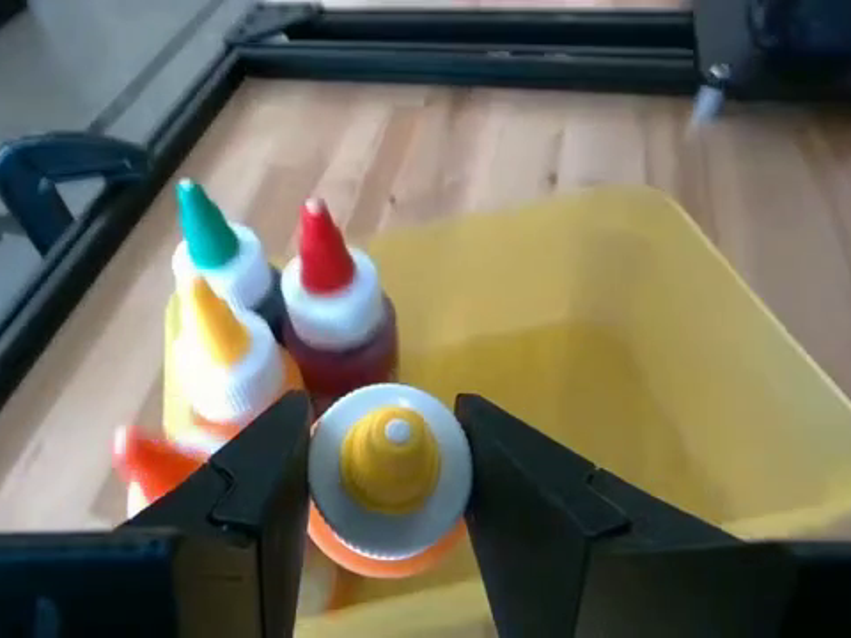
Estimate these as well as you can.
Input: Can you say whether moving the gripper left would take it away from the yellow tray @ x=765, y=380?
Output: Yep.
Input: Find the yellow tray @ x=765, y=380 in the image. Is the standing bottles @ x=277, y=302 to the right or left of it?
Output: Left.
Input: With the yellow-capped bottle @ x=387, y=465 as the goal, is the required motion of the yellow tray @ x=765, y=380 to the left or to the right in the image?
Output: Left.
Input: In camera depth, does carrying the yellow tray @ x=765, y=380 to the yellow-capped bottle @ x=387, y=465 take it farther from the lens or closer to the lens?
Output: Closer.
Input: When the standing bottles @ x=277, y=302 is the comparison point, does the yellow-capped bottle @ x=387, y=465 sit closer to the camera or farther from it?
Output: Closer.
Input: As seen in the frame, should the standing bottles @ x=277, y=302 be carried up or down to reach the yellow-capped bottle @ x=387, y=465?
Output: Down.
